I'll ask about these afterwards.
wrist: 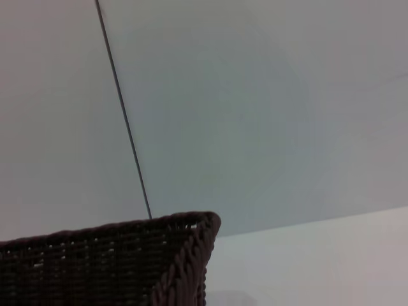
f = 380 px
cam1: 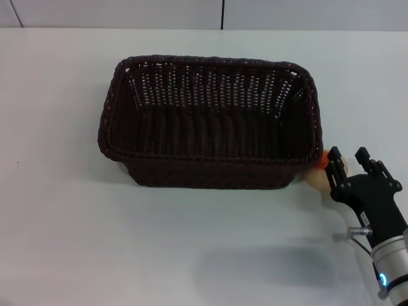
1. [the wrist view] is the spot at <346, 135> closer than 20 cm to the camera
no
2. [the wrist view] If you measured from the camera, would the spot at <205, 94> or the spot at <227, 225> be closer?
spot at <205, 94>
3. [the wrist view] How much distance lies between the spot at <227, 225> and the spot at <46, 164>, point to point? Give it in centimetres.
26.9
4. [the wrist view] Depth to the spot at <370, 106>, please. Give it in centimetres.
47.8
